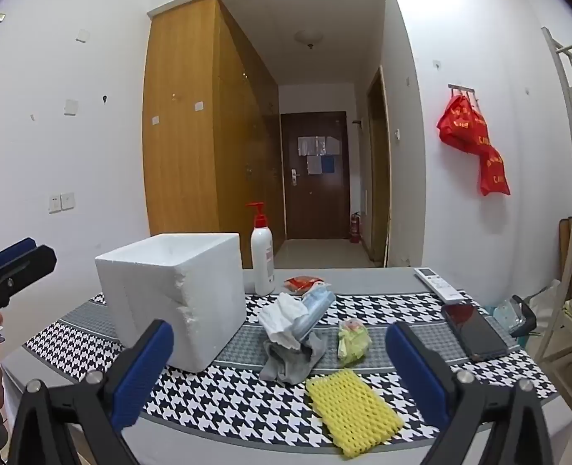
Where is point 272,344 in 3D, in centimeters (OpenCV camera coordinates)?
(-1.8, 14.6, 31.1)

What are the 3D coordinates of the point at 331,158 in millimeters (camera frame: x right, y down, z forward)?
(716, -1167, 3856)

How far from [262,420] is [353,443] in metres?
0.105

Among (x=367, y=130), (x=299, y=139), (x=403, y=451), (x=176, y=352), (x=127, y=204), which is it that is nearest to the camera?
(x=403, y=451)

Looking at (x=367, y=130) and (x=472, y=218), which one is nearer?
(x=472, y=218)

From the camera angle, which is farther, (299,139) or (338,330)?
(299,139)

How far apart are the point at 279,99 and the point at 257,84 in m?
1.390

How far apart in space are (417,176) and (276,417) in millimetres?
1534

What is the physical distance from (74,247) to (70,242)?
1.36 inches

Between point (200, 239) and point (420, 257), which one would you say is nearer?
point (200, 239)

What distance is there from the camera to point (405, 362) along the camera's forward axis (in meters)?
0.083

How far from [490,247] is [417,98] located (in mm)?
1028

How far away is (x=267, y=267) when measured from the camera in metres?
0.537

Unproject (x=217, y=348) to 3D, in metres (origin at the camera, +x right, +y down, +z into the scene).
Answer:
(-0.101, 0.171, 0.342)

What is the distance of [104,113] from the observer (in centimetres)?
117.2

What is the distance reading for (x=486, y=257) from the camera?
50.12 inches

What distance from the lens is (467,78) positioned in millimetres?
1070

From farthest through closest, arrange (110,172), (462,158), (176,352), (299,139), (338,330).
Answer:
(299,139), (110,172), (462,158), (338,330), (176,352)

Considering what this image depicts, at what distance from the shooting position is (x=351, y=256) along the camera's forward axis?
320.3 centimetres

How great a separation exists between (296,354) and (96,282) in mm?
1417

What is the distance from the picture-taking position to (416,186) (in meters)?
1.436

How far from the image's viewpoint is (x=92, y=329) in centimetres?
38.1

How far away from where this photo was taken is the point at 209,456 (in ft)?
0.557
